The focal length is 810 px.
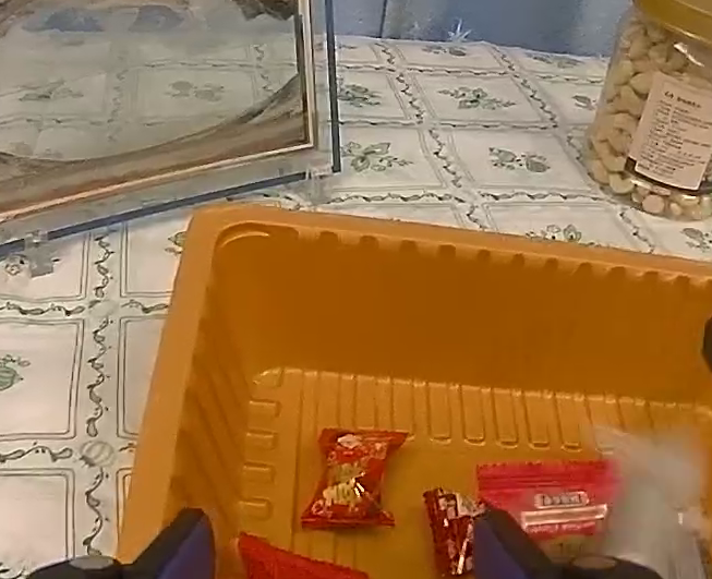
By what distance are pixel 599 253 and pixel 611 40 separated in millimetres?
461

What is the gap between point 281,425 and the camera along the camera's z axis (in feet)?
1.051

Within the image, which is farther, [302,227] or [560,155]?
[560,155]

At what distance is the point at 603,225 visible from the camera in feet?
1.534

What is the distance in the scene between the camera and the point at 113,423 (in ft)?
1.004

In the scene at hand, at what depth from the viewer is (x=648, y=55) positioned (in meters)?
0.446

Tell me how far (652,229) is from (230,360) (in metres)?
0.289

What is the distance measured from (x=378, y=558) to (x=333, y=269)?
0.112 m

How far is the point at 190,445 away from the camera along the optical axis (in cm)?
24.6

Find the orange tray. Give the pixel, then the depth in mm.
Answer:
[478, 316], 332 mm

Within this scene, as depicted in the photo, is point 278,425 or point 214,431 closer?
point 214,431

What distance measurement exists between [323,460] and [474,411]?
0.076 meters

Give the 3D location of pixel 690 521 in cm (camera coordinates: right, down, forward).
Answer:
(13.0, 8.9, 28.8)

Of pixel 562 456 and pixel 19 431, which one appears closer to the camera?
pixel 19 431

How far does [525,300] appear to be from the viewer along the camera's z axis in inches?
12.92

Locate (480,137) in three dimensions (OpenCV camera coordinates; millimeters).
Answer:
(82, -100, 528)

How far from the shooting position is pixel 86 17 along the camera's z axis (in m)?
0.350

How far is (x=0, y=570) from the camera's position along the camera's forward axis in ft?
0.836
